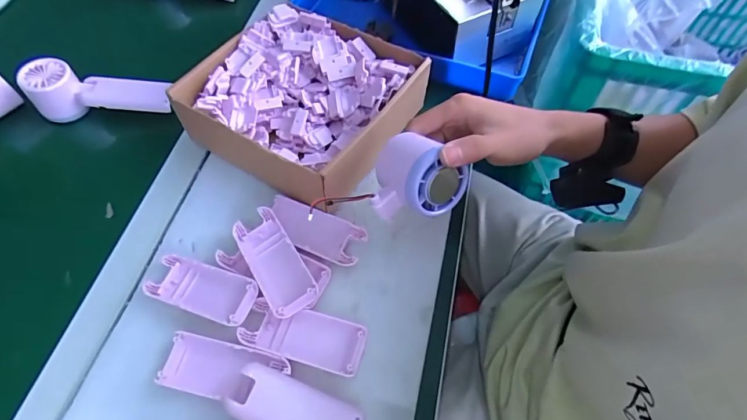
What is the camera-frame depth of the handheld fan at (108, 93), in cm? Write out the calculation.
Edge pixels: (17, 84), (171, 84)
Actual span parallel to the image plane ≈ 18.4 cm
Span in pixels = 171 − 17 = 154 px
Focal length ≈ 420 px
Depth = focal length × actual span / span in pixels = 420 × 18.4 / 154 = 50.2 cm
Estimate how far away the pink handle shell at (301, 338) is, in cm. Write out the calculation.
Edge pixels: (237, 327), (357, 366)
Actual span parallel to the image plane ≈ 10.9 cm
Span in pixels = √((357 − 237)² + (366 − 327)²) = 126 px
Depth = focal length × actual span / span in pixels = 420 × 10.9 / 126 = 36.3 cm
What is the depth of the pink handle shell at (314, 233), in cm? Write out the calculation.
Edge pixels: (273, 202), (366, 239)
Actual span parallel to the image plane ≈ 9.8 cm
Span in pixels = √((366 − 273)² + (239 − 202)²) = 100 px
Depth = focal length × actual span / span in pixels = 420 × 9.8 / 100 = 41.2 cm
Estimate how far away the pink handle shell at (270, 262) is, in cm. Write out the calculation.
Edge pixels: (257, 208), (311, 303)
Actual span parallel to the image plane ≈ 9.8 cm
Span in pixels = √((311 − 257)² + (303 − 208)²) = 109 px
Depth = focal length × actual span / span in pixels = 420 × 9.8 / 109 = 37.8 cm
